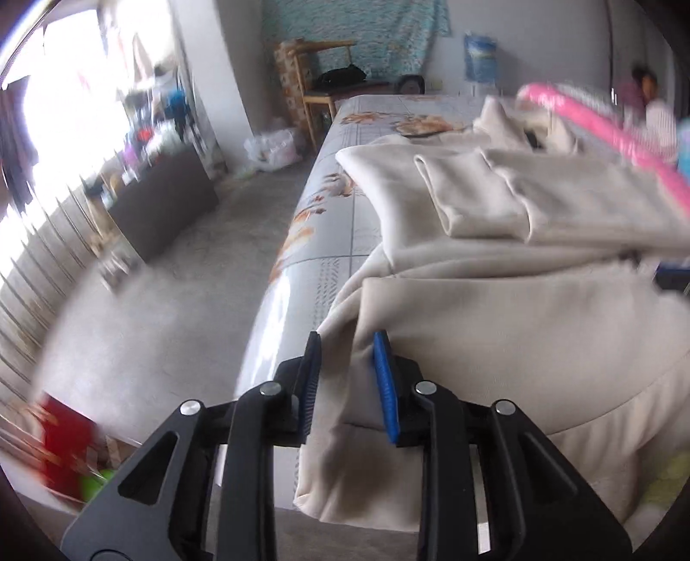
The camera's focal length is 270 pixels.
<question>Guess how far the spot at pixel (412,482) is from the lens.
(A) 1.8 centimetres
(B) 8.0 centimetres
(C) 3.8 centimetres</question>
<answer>(B) 8.0 centimetres</answer>
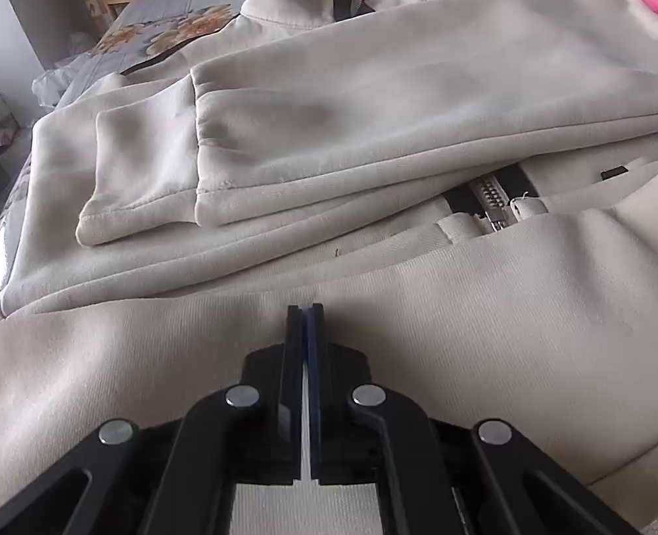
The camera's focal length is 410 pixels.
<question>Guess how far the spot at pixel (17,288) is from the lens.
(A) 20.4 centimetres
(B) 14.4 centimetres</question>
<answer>(B) 14.4 centimetres</answer>
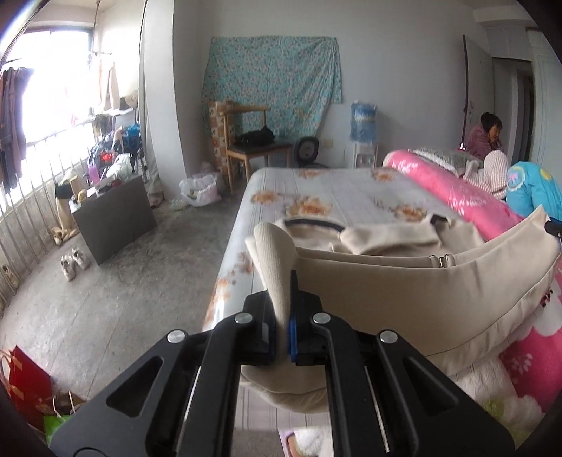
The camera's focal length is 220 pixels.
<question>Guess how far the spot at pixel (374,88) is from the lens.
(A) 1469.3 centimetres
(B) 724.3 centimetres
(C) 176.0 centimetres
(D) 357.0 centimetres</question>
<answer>(C) 176.0 centimetres</answer>
